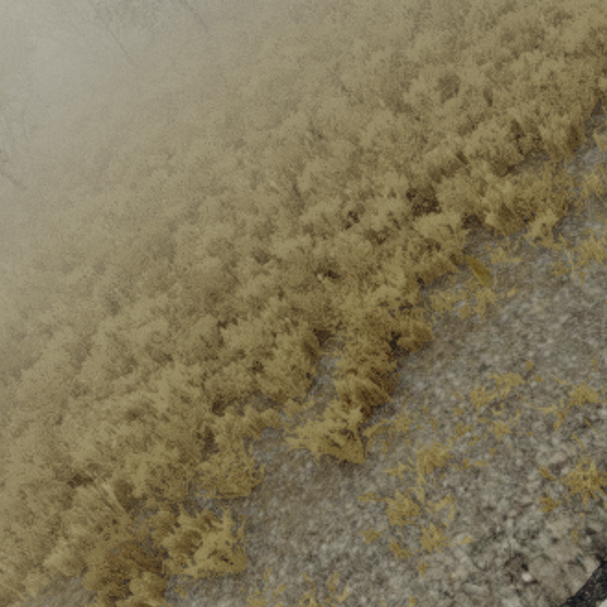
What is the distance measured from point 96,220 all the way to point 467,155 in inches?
331

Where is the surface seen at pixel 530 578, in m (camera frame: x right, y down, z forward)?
(1.36, 1.65, 3.34)

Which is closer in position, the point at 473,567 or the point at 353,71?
the point at 473,567

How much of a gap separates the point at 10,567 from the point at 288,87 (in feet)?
31.1

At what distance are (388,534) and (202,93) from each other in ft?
44.0

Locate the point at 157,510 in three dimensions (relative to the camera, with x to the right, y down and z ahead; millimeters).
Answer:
(-1376, 1998, 5699)

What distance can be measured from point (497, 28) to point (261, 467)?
7.21 m

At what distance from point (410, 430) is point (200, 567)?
188cm

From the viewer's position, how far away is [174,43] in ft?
68.0

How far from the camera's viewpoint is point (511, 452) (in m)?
3.99

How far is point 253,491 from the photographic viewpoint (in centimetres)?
513

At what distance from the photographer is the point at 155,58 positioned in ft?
74.7

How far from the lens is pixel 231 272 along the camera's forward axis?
318 inches

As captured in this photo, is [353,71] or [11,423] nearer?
[11,423]

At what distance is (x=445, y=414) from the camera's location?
4.55 m

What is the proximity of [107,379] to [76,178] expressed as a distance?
363 inches

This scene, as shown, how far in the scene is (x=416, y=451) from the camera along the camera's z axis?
4.23 m

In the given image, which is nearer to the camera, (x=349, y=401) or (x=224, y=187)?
(x=349, y=401)

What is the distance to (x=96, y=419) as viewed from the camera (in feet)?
23.7

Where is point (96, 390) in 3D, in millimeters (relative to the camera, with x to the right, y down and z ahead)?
(-2639, 1148, 7849)

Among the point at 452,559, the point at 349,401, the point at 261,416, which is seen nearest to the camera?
the point at 452,559

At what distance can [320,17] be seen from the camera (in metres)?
14.4

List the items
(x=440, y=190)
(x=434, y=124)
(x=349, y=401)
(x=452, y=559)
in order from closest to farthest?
1. (x=452, y=559)
2. (x=349, y=401)
3. (x=440, y=190)
4. (x=434, y=124)
